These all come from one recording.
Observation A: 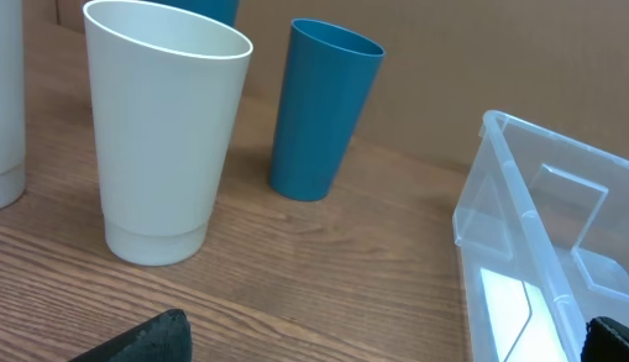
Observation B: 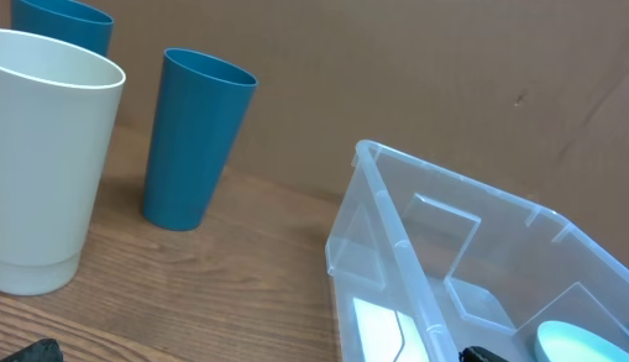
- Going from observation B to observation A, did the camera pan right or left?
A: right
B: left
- B
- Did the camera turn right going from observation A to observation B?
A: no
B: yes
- B
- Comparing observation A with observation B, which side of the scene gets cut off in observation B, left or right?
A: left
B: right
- A
